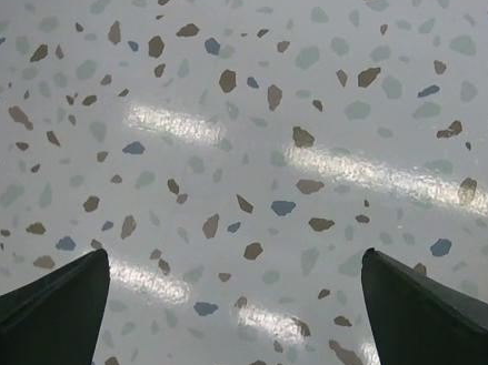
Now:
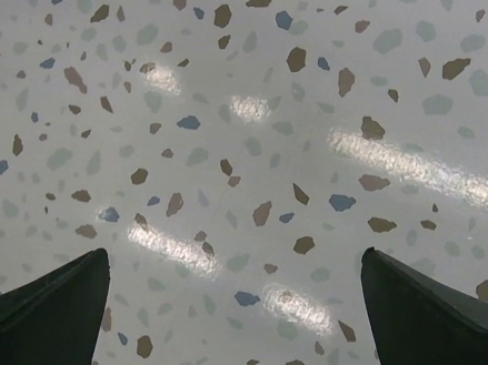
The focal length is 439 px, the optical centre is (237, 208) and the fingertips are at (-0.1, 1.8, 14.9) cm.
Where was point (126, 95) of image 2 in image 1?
[71, 128]
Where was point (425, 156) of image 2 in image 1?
[352, 157]
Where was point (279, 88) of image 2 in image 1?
[215, 108]
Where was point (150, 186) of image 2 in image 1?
[103, 212]
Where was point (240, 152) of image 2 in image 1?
[185, 171]
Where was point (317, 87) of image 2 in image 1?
[249, 104]
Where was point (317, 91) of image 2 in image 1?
[249, 108]
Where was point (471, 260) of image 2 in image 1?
[404, 246]
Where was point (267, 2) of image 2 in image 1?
[195, 31]
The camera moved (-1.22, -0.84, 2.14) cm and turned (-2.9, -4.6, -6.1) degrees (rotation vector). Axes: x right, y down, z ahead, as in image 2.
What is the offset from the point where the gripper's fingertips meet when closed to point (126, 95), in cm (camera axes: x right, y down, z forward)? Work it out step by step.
Match in image 1: (71, 128)
Lens distortion: small
Without the rotation = (71, 128) rotated by (2.9, 4.6, 6.1) degrees = (119, 92)
Disparity in x = 119 - 126 = -7 px, too small to triangulate
Estimated depth ~ 36.5 cm
Right of the camera = (x - centre x) * depth / focal length = (126 - 237) * 36.5 / 439 = -9.2 cm
Down from the camera = (y - centre y) * depth / focal length = (95 - 208) * 36.5 / 439 = -9.4 cm
Offset = (right, down, depth) - fingertips = (-9.2, -9.4, 36.5) - (-0.1, 1.8, 14.9) = (-9.1, -11.2, 21.6) cm
Between the fingers? no
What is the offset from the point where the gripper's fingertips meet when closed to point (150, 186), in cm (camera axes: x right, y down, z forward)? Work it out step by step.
Match in image 1: (103, 212)
Lens distortion: small
Without the rotation = (103, 212) rotated by (2.9, 4.6, 6.1) degrees = (142, 178)
Disparity in x = 142 - 150 = -8 px, too small to triangulate
Estimated depth ~ 35.8 cm
Right of the camera = (x - centre x) * depth / focal length = (150 - 237) * 35.8 / 439 = -7.1 cm
Down from the camera = (y - centre y) * depth / focal length = (186 - 208) * 35.8 / 439 = -1.8 cm
Offset = (right, down, depth) - fingertips = (-7.1, -1.8, 35.8) - (-0.1, 1.8, 14.9) = (-7.0, -3.6, 20.9) cm
Between the fingers? no
